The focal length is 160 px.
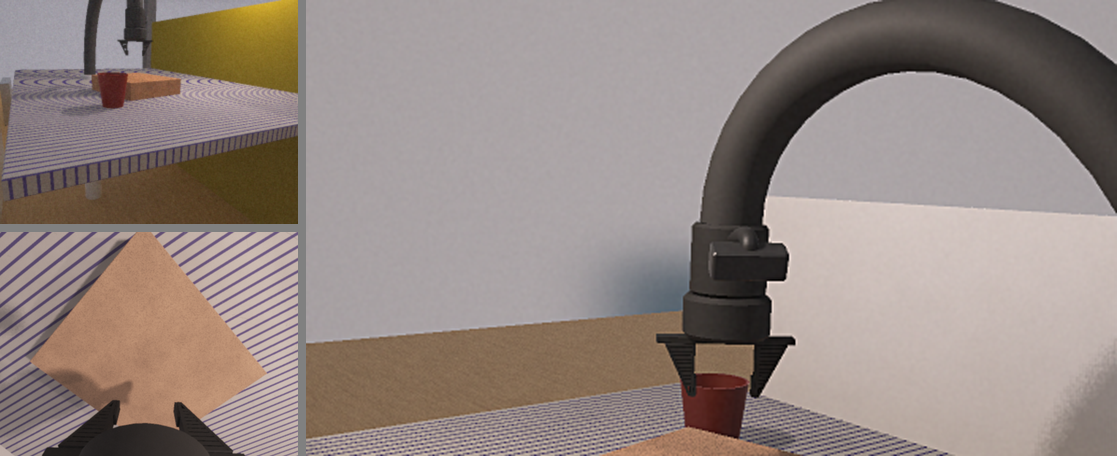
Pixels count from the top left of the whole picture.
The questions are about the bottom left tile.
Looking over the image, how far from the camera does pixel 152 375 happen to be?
218mm

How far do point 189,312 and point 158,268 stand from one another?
0.197ft

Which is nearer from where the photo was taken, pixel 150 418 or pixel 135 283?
pixel 135 283

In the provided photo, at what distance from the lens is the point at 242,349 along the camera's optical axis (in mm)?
205

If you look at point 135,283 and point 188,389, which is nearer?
point 135,283

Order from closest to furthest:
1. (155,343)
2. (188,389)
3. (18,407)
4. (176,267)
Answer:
(176,267), (155,343), (188,389), (18,407)

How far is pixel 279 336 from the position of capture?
0.255 meters

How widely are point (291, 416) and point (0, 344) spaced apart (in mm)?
549

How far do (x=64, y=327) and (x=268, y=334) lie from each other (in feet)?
0.989

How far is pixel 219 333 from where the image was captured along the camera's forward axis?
0.648 ft

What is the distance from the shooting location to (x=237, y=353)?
206 millimetres

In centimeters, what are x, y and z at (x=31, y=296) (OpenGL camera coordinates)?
(-17.3, 7.0, -23.5)

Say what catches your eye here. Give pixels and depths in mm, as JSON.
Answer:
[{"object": "box", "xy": [147, 342], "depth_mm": 201}]

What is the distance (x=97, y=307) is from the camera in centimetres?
18.7

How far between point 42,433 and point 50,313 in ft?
0.850

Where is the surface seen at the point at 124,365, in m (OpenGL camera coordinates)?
(-0.032, -0.029, -0.213)

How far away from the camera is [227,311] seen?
24.2 cm

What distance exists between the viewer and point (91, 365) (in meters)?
0.213
